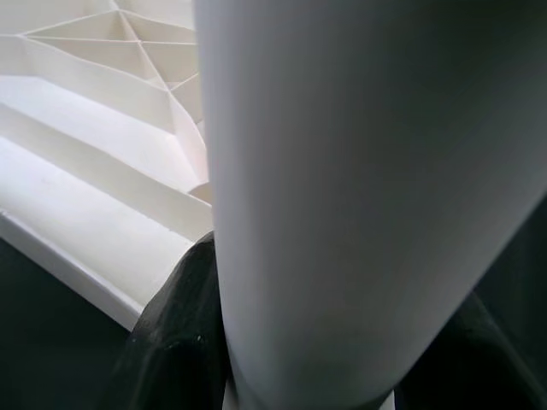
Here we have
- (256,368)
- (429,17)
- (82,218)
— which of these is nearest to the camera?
(429,17)

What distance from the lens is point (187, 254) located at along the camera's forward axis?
2.74 inches

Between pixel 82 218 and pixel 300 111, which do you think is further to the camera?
pixel 82 218

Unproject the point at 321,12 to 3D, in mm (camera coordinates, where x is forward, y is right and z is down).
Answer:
(39, 5, -21)

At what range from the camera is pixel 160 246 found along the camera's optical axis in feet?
0.595

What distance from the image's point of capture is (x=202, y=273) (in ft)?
0.212

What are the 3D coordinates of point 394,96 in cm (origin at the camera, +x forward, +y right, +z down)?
(4.3, 1.5, -1.3)

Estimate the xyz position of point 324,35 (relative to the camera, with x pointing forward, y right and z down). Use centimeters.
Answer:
(4.0, 0.6, -1.9)

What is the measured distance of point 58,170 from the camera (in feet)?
0.696

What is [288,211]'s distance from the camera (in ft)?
0.179

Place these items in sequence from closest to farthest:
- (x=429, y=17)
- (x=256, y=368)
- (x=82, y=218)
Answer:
(x=429, y=17)
(x=256, y=368)
(x=82, y=218)

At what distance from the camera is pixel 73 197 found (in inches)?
7.89

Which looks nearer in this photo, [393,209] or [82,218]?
[393,209]

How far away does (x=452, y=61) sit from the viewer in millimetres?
40

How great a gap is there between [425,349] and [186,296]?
4.3 centimetres

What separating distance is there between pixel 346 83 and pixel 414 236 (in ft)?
0.085

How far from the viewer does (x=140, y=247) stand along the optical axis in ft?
0.592

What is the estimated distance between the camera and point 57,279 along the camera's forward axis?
16.3 cm

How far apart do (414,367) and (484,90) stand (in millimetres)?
47

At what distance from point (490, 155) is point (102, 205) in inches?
7.83

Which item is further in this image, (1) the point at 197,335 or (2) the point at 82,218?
(2) the point at 82,218
